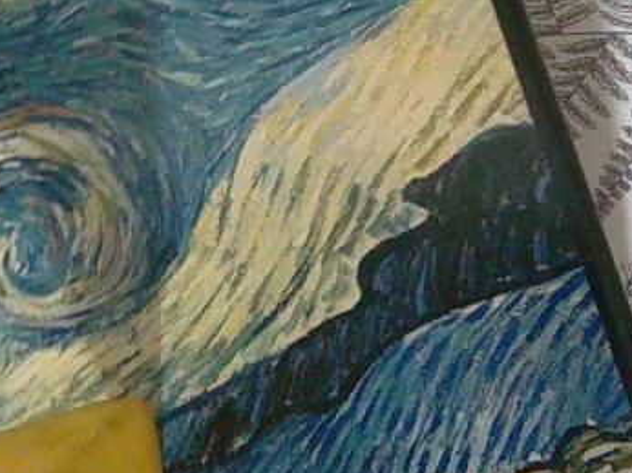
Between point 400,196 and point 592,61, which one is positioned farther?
point 592,61

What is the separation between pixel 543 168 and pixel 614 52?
0.327ft

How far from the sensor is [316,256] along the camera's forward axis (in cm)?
9.4

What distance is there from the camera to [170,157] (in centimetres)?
10.1

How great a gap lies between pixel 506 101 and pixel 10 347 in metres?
0.08

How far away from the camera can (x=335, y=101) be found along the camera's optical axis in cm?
9.4

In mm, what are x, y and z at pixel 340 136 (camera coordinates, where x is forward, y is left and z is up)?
(93, -3, 13)

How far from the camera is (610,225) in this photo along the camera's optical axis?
0.538ft

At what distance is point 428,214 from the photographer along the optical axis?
0.09m

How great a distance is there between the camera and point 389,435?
8.9 centimetres

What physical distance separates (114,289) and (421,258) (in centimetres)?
4.3

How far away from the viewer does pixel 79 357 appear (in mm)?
105

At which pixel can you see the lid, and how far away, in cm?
(190, 178), 10.0 cm

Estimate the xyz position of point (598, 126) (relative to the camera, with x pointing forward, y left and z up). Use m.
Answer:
(0.166, -0.069, 0.026)

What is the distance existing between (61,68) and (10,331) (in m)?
0.04

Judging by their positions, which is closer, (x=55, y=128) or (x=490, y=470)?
(x=490, y=470)

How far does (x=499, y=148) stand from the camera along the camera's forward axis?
0.284 feet

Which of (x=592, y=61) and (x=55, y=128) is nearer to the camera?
(x=55, y=128)
